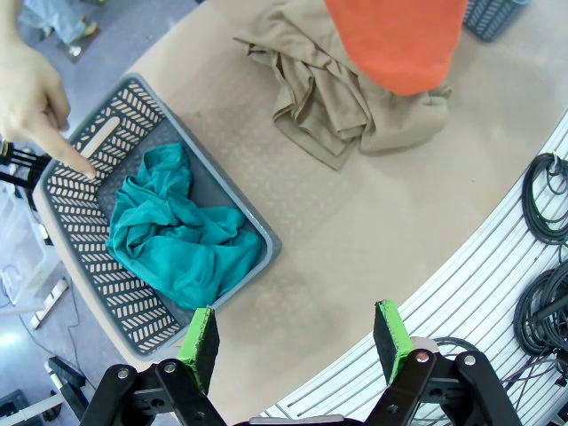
So is the tan garment at (346, 98) further from the camera than 24 inches, would you say? (Y/N)
N

Pick the nearer of the spot at (227, 102) and the spot at (138, 240).
the spot at (138, 240)

Estimate the real-world distance between the spot at (129, 125) and the spot at (532, 38).
27.9 inches

What distance separates the tan garment at (346, 98) from the teal garment at (173, 231)?
10.9 inches

How far does the spot at (532, 38) lie from the point of view of this shot?
15.4 inches

Distance, the spot at (371, 158) to the spot at (138, 240)?
12.7 inches

Can you tell how far the teal garment at (173, 231) is from the camera?
15.1 inches

i need the depth for the spot at (371, 158)
16.8 inches

